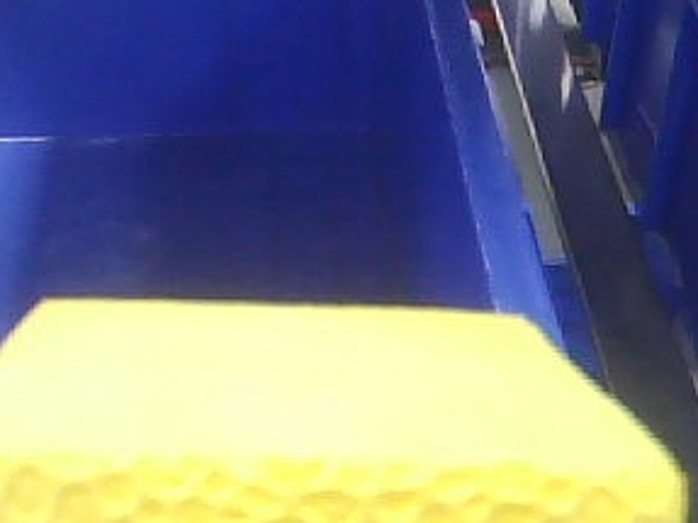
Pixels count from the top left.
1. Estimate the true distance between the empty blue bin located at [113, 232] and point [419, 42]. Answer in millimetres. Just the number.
222
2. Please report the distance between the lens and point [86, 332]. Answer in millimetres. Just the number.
101
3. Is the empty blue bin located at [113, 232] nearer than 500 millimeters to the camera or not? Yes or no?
no
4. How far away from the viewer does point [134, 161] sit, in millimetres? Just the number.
721
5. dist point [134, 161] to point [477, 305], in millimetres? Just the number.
380
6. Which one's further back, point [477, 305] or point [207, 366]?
point [477, 305]
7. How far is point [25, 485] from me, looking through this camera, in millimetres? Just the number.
74
